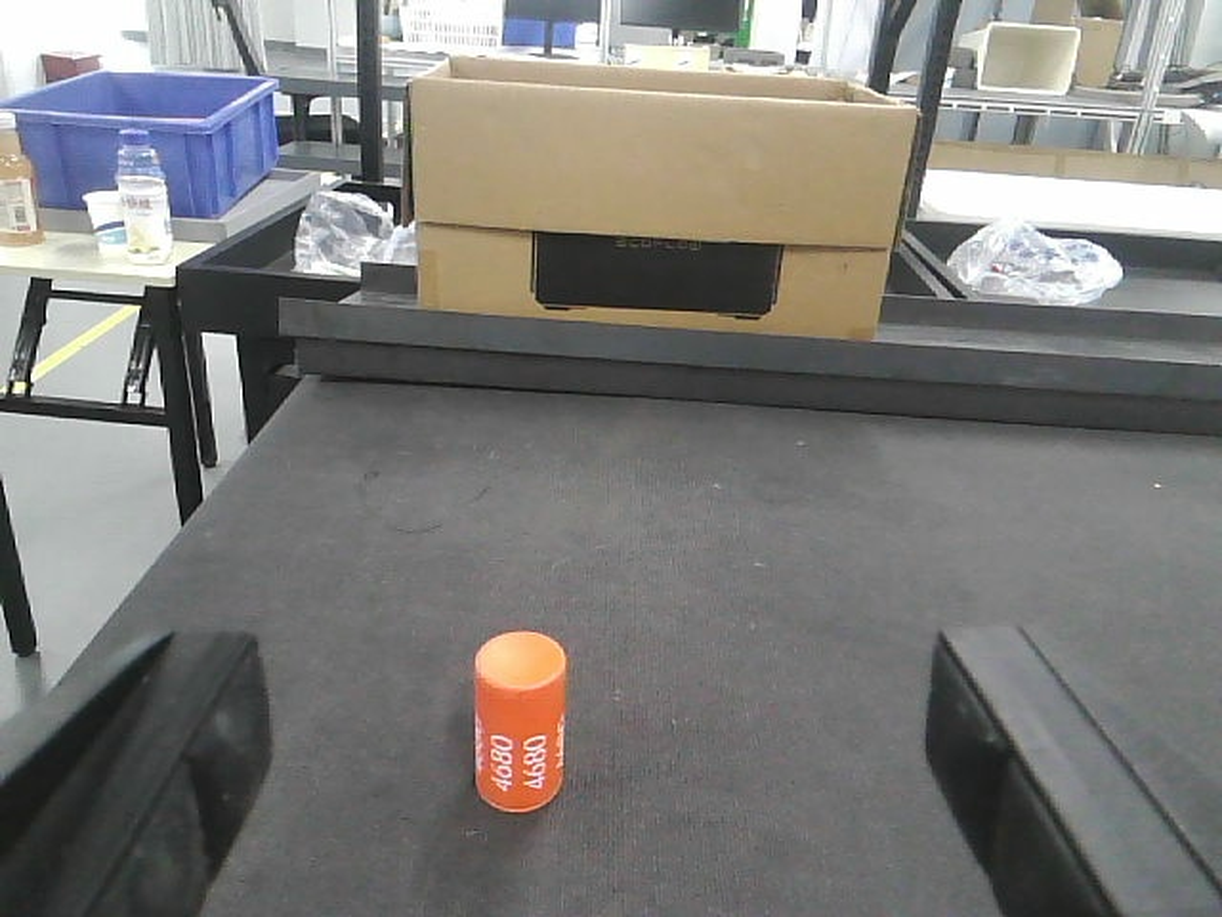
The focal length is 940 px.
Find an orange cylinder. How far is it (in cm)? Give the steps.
Position in the image: (520, 723)
Opposite edges: (521, 631), (521, 812)
Size in the image = 812 - 631 = 181 px
Actual size ≈ 9.0 cm
Depth = focal length · actual size / size in the image = 940 · 9.0 / 181 = 46.7 cm
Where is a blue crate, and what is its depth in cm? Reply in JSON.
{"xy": [214, 161], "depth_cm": 145.4}
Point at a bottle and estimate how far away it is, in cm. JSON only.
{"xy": [140, 191], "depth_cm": 130.6}
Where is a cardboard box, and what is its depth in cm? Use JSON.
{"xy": [659, 191], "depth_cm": 89.4}
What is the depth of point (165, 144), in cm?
141.6
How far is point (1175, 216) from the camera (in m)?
2.081
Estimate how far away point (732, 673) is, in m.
0.577
